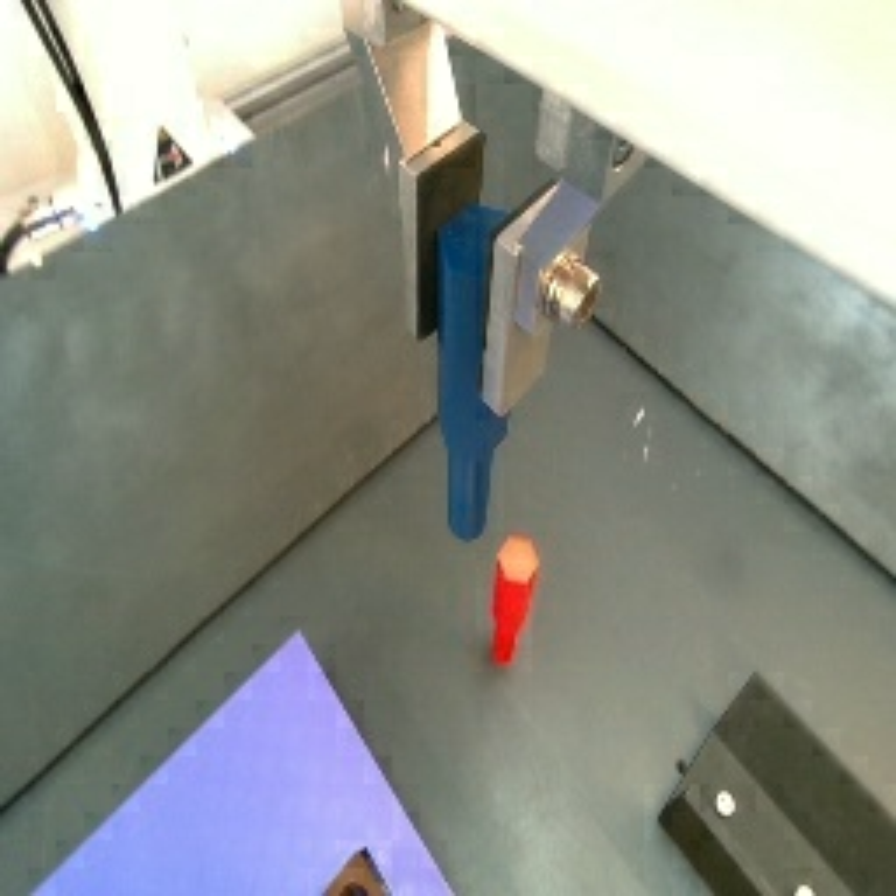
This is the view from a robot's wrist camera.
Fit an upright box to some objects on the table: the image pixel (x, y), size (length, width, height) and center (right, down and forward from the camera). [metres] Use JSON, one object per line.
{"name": "red plastic peg", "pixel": [516, 579], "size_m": [0.023, 0.021, 0.101], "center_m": [0.038, 0.078, 0.345]}

